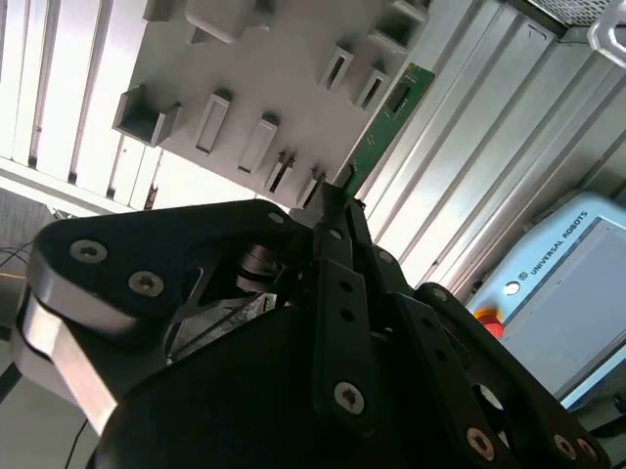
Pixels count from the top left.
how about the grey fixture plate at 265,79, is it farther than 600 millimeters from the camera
no

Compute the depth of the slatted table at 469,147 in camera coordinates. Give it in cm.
I'd estimate 37.9 centimeters.

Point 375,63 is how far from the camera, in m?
It's roughly 0.337 meters from the lens.

